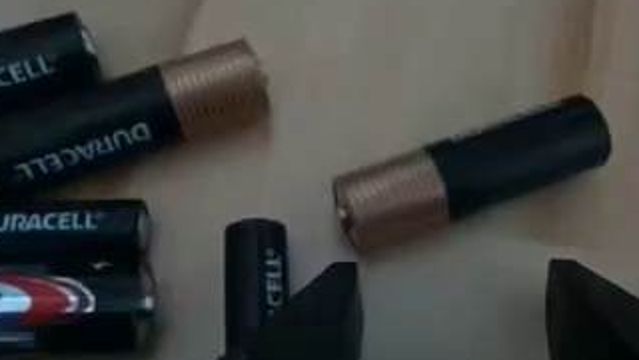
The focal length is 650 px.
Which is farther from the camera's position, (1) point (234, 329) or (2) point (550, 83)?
(2) point (550, 83)

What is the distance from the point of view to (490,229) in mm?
116

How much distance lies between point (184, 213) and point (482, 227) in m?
0.053

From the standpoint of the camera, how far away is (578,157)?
0.364 ft

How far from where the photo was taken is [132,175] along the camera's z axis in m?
0.119

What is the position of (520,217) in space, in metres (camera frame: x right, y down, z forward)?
(0.037, 0.007, 0.116)

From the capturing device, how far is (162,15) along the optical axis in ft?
0.435

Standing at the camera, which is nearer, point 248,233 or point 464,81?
point 248,233

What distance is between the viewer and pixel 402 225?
4.28 inches

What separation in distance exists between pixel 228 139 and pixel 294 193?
0.016m

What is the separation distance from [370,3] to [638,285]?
7.5cm

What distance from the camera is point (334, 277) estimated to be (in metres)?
0.099

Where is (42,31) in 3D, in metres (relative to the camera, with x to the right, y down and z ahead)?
(-0.047, -0.025, 0.116)

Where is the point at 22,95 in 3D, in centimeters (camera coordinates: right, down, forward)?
(-5.0, -1.4, 11.4)

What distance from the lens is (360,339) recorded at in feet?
0.344

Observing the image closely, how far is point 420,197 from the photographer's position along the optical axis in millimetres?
108

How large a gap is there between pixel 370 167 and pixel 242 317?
33mm

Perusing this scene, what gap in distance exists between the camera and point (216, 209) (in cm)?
11.7

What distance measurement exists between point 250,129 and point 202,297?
0.032 metres

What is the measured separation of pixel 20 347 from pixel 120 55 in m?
0.057

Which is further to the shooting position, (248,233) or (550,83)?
(550,83)
